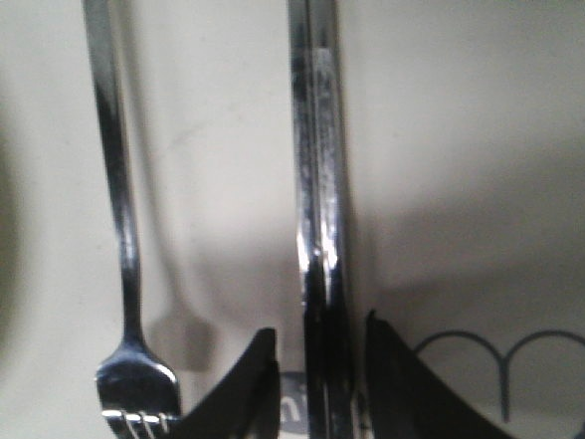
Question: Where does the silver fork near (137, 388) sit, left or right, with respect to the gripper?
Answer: left

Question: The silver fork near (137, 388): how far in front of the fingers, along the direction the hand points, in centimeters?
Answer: 0.7 cm

